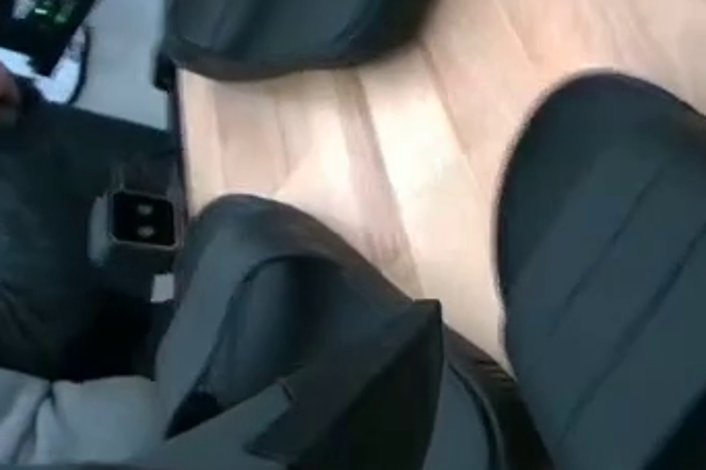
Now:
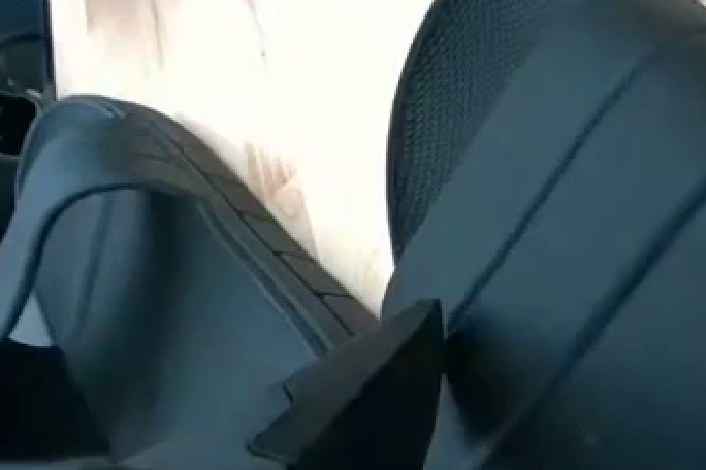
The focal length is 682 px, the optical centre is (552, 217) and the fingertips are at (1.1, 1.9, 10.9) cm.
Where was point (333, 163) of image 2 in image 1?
[437, 241]
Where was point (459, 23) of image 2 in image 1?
[544, 137]
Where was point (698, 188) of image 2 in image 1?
[699, 231]
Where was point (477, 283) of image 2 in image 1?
[559, 315]
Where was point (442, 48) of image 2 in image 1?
[532, 154]
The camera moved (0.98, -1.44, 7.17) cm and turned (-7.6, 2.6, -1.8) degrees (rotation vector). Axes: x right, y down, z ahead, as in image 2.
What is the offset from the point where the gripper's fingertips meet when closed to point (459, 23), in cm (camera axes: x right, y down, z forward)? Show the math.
In image 1: (544, 137)
Lens distortion: small
Corrected for the turn = (544, 137) rotated by (7.6, -2.6, 1.8) degrees = (516, 42)
Disparity in x = 516 − 459 = 57 px
Pixels from centre = 516 − 552 = -36 px
Depth = (focal length × move right − pixels from centre × move ahead) ÷ disparity = (682 × 0.98 − (-36) × 7.17) ÷ 57 = (668.36 − (-258.12)) ÷ 57 = 926.48 ÷ 57 = 16.3 cm
Right of the camera = (x − centre x) × depth ÷ focal length = (459 − 552) × 16.3 ÷ 682 = -2.2 cm
Down from the camera = (y − centre y) × depth ÷ focal length = (23 − 217) × 16.3 ÷ 682 = -4.6 cm
From the fingertips = (right, down, depth) − fingertips = (-2.2, -4.6, 16.3) − (1.1, 1.9, 10.9) = (-3.3, -6.5, 5.4) cm
Between the fingers? no
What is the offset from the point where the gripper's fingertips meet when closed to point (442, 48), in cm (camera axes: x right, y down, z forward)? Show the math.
In image 1: (532, 154)
Lens distortion: small
Corrected for the turn = (532, 154) rotated by (7.6, -2.6, 1.8) degrees = (504, 60)
Disparity in x = 504 − 442 = 62 px
Pixels from centre = 504 − 552 = -48 px
Depth = (focal length × move right − pixels from centre × move ahead) ÷ disparity = (682 × 0.98 − (-48) × 7.17) ÷ 62 = (668.36 − (-344.16)) ÷ 62 = 1012.52 ÷ 62 = 16.3 cm
Right of the camera = (x − centre x) × depth ÷ focal length = (442 − 552) × 16.3 ÷ 682 = -2.6 cm
Down from the camera = (y − centre y) × depth ÷ focal length = (48 − 217) × 16.3 ÷ 682 = -4.0 cm
From the fingertips = (right, down, depth) − fingertips = (-2.6, -4.0, 16.3) − (1.1, 1.9, 10.9) = (-3.7, -5.9, 5.4) cm
Between the fingers? no
